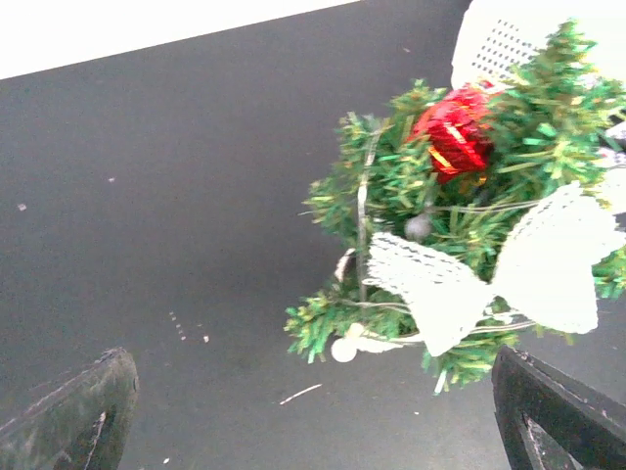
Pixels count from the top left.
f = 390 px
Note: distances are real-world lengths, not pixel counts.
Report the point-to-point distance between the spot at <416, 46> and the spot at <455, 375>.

23.5 inches.

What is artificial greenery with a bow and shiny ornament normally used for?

Holiday decoration

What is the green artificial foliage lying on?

A dark, speckled surface

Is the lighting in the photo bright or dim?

Bright, with some washed-out areas

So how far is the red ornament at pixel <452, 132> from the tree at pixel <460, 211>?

1.6 inches.

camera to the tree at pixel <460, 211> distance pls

7.9 inches.

